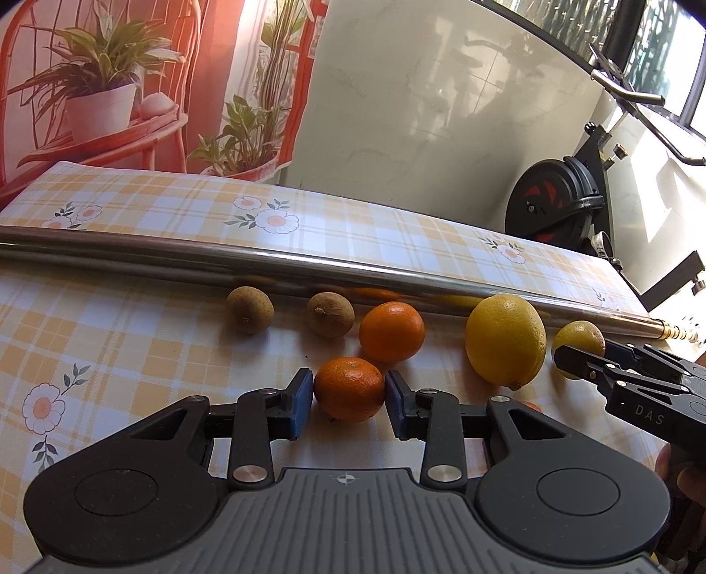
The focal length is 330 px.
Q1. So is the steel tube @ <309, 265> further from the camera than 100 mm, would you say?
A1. yep

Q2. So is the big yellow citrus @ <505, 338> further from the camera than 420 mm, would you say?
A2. nope

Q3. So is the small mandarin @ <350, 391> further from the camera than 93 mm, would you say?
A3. yep

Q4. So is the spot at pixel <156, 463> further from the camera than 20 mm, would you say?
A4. yep

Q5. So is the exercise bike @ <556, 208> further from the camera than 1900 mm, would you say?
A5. nope

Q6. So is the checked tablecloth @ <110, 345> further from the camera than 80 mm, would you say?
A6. yep

